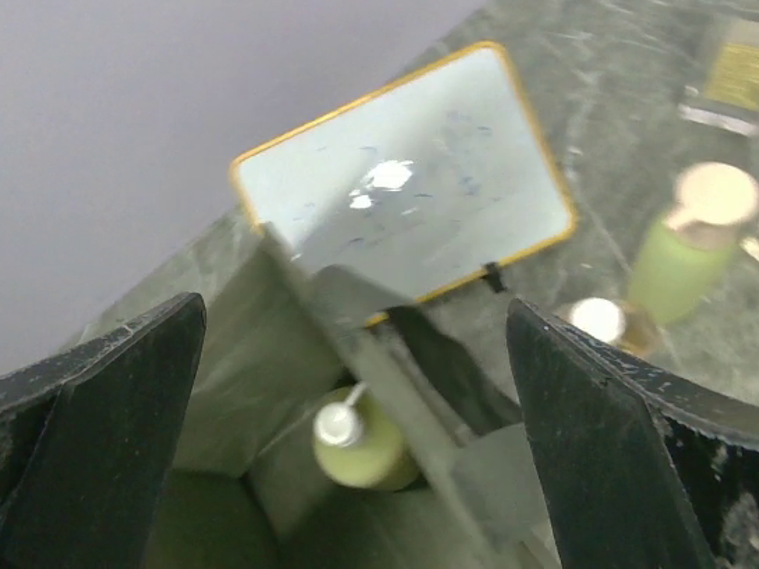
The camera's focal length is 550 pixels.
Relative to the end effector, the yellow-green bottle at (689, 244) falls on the right.
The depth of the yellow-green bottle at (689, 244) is 394 mm.
